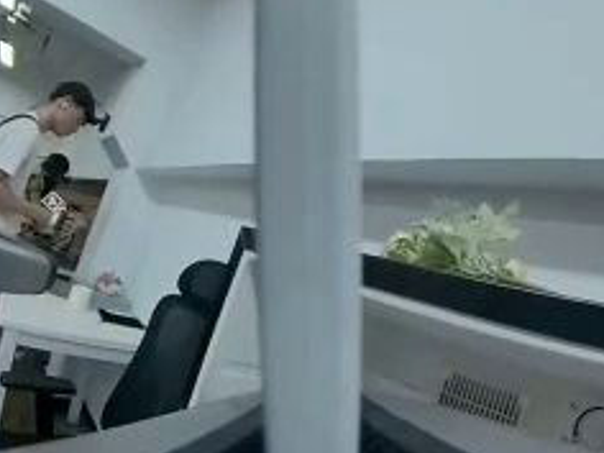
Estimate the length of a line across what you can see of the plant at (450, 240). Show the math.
Physical size: about 14.2 cm
Endpoints: (390, 238), (510, 243)
Size in pixels = sqrt((510 - 390)^2 + (243 - 238)^2) = 120 px
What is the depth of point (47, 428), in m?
0.99
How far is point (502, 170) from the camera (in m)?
0.64
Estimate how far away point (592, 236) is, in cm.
56.0
